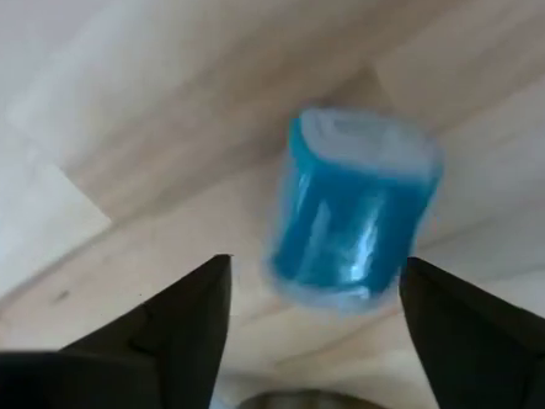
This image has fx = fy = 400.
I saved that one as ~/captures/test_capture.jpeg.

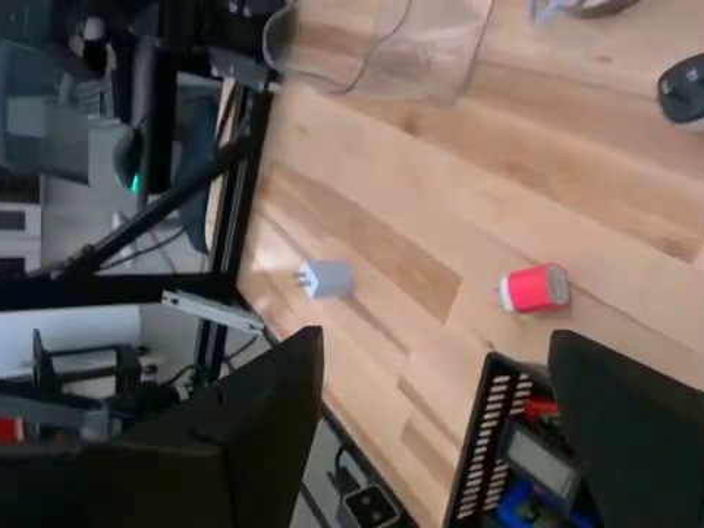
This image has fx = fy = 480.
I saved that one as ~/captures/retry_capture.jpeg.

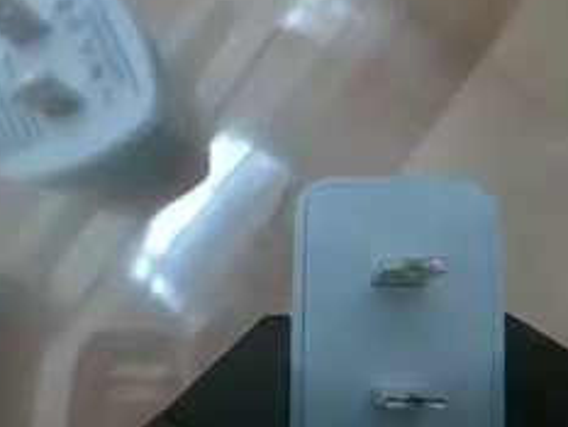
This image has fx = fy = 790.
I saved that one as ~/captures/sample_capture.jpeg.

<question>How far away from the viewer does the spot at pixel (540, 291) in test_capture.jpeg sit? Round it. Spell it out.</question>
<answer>Eleven centimetres</answer>
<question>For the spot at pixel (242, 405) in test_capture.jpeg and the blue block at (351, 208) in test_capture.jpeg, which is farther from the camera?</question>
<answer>The spot at pixel (242, 405) in test_capture.jpeg</answer>
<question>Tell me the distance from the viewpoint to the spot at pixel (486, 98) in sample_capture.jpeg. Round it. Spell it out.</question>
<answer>Sixteen centimetres</answer>
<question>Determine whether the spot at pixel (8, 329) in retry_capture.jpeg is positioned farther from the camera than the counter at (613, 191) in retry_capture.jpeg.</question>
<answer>Yes</answer>
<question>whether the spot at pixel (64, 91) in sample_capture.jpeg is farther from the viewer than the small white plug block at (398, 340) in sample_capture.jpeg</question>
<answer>Yes</answer>
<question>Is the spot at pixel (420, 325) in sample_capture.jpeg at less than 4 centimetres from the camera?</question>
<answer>No</answer>
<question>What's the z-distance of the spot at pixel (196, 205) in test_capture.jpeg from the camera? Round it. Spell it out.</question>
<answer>Eleven centimetres</answer>
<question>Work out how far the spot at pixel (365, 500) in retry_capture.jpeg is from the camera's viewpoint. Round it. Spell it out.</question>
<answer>Forty-five centimetres</answer>
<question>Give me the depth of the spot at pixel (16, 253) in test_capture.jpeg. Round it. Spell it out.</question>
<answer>Fourteen centimetres</answer>
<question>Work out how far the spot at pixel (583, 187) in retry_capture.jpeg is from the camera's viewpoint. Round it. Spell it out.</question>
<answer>Thirty centimetres</answer>
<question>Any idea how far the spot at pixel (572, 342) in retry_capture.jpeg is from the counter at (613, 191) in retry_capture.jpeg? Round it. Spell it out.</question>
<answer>Twenty-four centimetres</answer>
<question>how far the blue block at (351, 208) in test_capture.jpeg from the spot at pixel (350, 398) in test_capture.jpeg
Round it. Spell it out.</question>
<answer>Ten centimetres</answer>
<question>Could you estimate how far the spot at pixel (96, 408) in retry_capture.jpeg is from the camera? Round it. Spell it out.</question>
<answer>Seventy-four centimetres</answer>
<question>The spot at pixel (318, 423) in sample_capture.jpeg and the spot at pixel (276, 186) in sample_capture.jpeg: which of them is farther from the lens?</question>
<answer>The spot at pixel (276, 186) in sample_capture.jpeg</answer>
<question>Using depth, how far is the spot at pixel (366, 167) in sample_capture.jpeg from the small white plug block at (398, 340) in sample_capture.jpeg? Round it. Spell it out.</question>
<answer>Eight centimetres</answer>
